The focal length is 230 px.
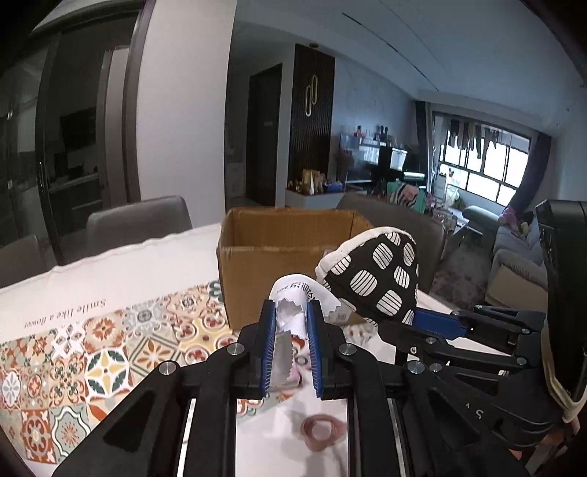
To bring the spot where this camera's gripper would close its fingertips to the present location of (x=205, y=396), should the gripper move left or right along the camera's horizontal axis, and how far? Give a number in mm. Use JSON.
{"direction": "left", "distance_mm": 26}

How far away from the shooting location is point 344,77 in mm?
2464

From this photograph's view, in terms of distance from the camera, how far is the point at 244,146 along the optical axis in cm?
340.7

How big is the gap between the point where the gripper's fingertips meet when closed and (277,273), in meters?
0.152

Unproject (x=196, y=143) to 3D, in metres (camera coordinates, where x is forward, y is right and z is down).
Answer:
(1.241, -0.600, -0.678)

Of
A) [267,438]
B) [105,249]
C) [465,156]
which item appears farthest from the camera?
[465,156]

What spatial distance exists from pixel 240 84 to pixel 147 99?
2.800 m

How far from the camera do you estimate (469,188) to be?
3952mm

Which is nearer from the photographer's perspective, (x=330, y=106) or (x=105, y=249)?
(x=105, y=249)

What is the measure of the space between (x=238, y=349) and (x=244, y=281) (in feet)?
0.677

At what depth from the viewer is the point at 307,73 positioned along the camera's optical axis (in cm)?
214.9

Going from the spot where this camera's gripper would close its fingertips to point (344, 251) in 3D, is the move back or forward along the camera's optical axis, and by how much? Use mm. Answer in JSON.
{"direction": "forward", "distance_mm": 22}

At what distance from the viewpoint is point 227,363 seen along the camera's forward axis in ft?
0.230

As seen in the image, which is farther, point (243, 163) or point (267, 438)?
point (243, 163)

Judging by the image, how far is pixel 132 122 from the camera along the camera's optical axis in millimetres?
928

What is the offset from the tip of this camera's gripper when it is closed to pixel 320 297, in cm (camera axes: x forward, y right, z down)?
(0.2, 1.8, -0.6)

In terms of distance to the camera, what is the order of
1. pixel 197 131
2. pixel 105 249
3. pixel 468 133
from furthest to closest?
pixel 468 133
pixel 197 131
pixel 105 249

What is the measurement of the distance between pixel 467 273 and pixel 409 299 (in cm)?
248.3

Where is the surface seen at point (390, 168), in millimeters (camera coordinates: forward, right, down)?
(3439, 1722, -1395)

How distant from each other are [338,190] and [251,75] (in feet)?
7.637

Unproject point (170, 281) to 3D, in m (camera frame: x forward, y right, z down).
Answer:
(0.428, -0.256, 0.068)

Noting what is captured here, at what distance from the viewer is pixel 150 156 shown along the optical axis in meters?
1.095

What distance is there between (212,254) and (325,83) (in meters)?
2.908

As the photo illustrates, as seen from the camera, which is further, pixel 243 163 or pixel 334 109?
pixel 243 163

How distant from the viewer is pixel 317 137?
2.662m

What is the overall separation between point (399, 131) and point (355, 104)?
1414mm

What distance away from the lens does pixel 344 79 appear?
97.46 inches
